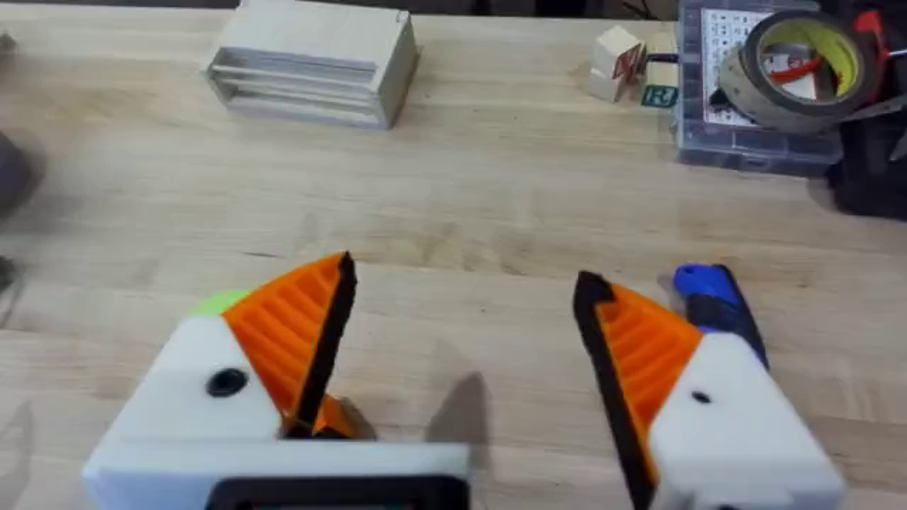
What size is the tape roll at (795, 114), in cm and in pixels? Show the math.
True size ≈ 11.2 cm
Edge pixels: (756, 121), (846, 25)
Size in pixels = √((846 − 756)² + (121 − 25)²) = 132 px
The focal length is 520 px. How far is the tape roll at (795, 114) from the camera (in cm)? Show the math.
Distance = focal length × true size / size in pixels = 520 × 11.2 / 132 = 44.1 cm
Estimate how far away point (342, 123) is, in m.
0.524
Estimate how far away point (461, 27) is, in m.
0.577
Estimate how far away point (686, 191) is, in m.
0.462
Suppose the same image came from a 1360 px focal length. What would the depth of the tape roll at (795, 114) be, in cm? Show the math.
Distance = focal length × true size / size in pixels = 1360 × 11.2 / 132 = 115.4 cm
